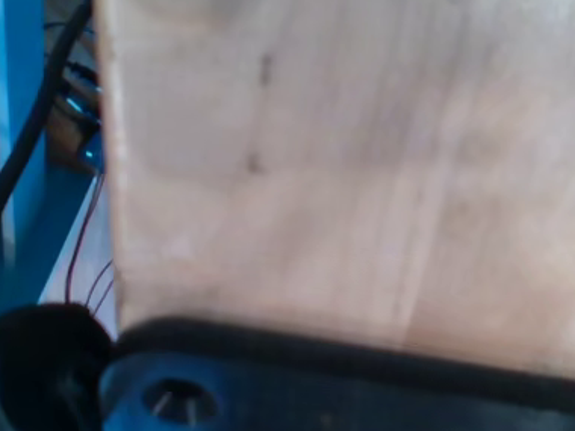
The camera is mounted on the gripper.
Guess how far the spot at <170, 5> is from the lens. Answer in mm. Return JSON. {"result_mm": 109}
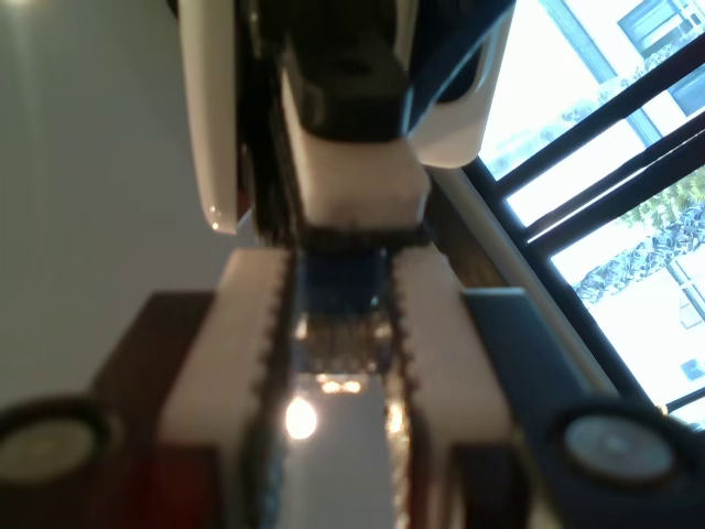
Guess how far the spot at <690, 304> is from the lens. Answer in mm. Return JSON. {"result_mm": 2570}
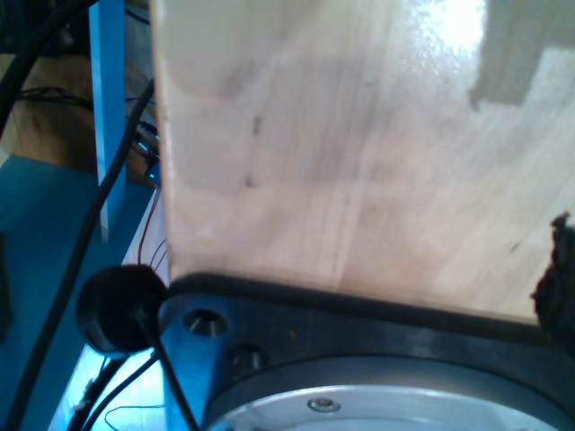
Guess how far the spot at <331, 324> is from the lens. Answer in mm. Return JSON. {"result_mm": 147}
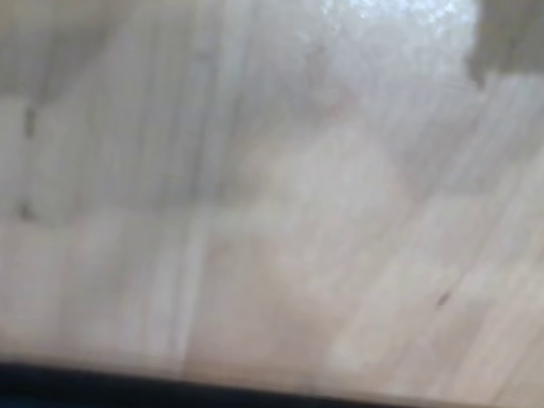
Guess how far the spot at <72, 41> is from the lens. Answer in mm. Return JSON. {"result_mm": 102}
